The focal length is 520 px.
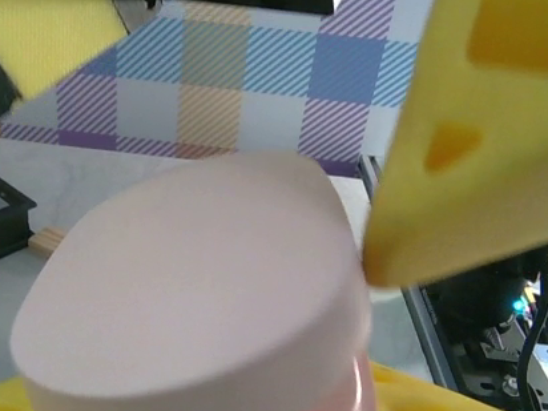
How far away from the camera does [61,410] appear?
0.051 metres

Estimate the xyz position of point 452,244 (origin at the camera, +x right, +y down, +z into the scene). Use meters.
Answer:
(0.020, 0.004, 0.062)

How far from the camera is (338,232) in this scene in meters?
0.065

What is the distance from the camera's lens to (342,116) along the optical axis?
735 mm

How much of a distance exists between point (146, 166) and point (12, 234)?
218 millimetres

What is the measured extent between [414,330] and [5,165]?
1.598 feet

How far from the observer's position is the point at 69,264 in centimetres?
6.8

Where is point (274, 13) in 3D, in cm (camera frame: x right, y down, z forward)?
(0.0, -24.4, 66.2)

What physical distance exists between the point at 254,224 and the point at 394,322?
0.429m

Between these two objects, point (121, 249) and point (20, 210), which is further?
point (20, 210)

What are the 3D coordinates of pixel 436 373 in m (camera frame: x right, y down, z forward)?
(0.126, 0.131, 0.431)

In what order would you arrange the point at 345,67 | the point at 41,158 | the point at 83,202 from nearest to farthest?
the point at 83,202, the point at 41,158, the point at 345,67

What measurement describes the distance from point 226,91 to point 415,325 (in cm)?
39.8

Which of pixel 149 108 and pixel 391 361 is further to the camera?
pixel 149 108

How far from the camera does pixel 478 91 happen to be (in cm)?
5.7

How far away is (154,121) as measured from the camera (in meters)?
0.732

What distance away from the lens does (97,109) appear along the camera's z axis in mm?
720

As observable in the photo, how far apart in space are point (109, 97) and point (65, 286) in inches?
27.56

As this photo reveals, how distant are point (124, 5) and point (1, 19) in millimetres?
41

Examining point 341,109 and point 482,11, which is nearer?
point 482,11

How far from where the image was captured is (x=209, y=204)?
74 millimetres

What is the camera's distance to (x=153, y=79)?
700mm

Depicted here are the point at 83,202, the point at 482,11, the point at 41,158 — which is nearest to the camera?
the point at 482,11
